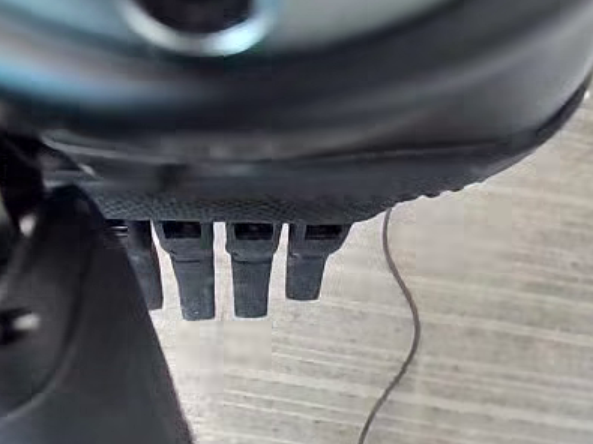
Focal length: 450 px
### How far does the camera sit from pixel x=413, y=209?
~654 millimetres.

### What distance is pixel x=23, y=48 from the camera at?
~50 millimetres.

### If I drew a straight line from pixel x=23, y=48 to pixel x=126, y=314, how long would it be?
~40 millimetres.

